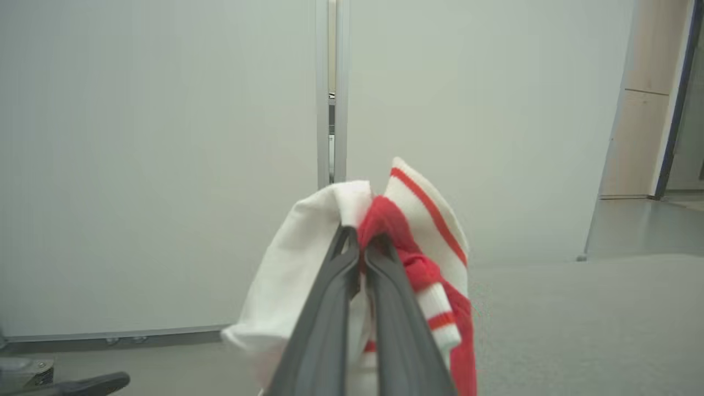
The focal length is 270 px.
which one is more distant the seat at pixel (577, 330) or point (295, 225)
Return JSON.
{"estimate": "seat at pixel (577, 330)"}
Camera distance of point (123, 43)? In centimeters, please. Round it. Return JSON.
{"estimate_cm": 64}
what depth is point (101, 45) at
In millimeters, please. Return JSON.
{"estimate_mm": 632}
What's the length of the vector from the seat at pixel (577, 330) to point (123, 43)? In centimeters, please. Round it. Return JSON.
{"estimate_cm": 109}
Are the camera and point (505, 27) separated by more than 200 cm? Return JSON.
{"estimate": false}
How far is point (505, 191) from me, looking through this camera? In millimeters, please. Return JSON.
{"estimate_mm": 891}
